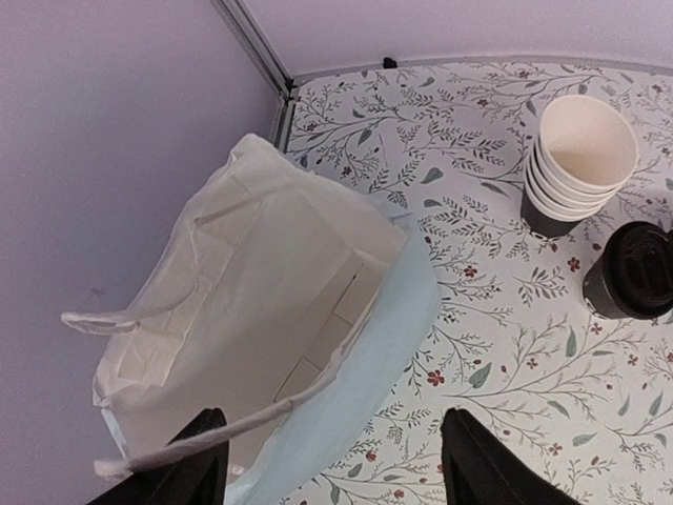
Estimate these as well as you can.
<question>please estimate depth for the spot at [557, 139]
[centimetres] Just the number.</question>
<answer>26.8</answer>
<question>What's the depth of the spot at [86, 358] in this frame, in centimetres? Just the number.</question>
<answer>27.6</answer>
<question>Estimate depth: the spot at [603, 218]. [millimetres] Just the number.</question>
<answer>352</answer>
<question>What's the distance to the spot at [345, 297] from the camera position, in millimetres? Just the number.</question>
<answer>430</answer>
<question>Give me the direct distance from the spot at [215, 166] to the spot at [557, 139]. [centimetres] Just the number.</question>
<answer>42.2</answer>
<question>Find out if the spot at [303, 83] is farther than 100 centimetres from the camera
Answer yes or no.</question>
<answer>No.</answer>
